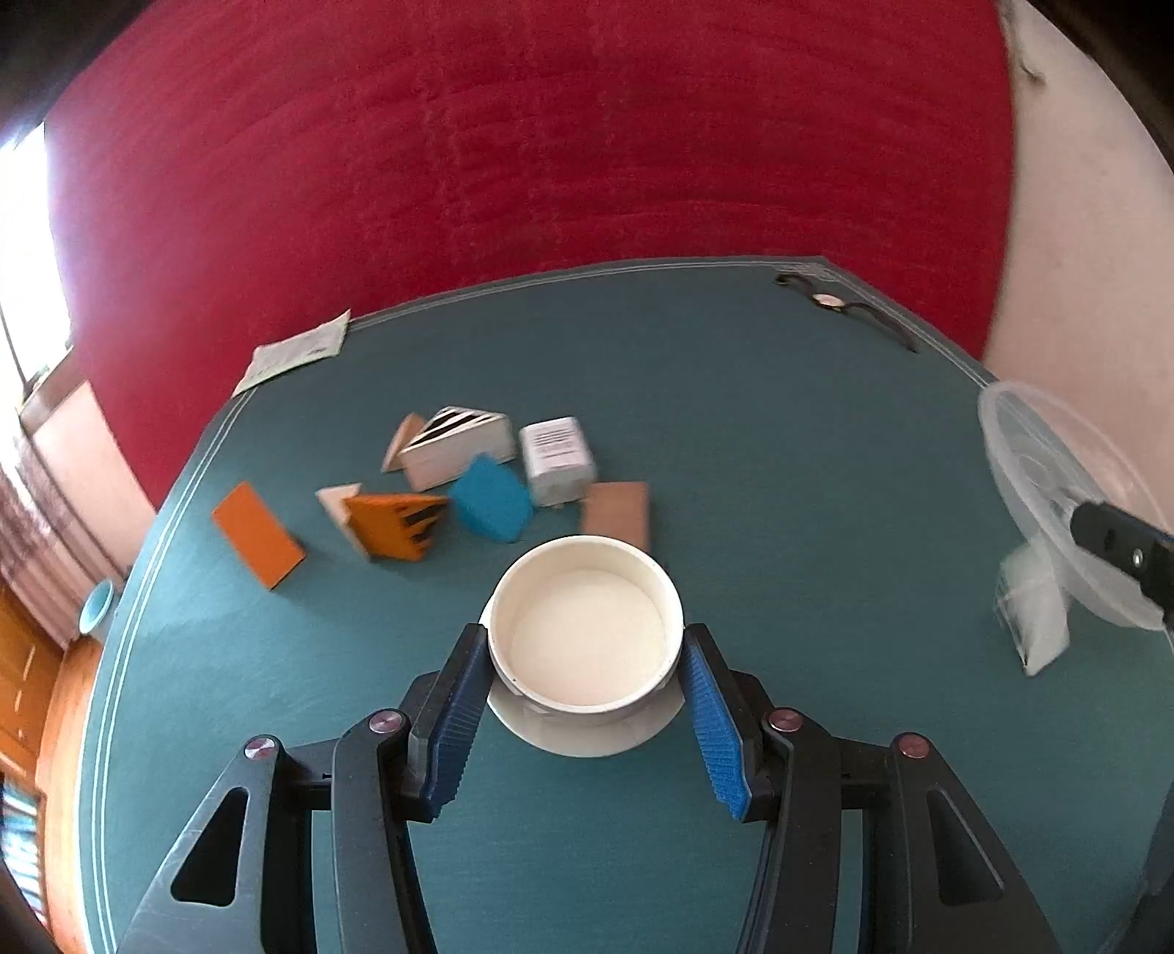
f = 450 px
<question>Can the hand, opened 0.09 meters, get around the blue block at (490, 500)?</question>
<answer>yes</answer>
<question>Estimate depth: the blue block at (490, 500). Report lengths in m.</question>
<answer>0.208</answer>
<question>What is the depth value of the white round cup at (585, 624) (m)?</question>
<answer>0.121</answer>
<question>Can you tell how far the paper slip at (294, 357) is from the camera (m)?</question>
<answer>0.400</answer>
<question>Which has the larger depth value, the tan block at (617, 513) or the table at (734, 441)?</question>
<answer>table</answer>
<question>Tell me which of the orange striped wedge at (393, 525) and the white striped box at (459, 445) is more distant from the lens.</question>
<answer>white striped box</answer>
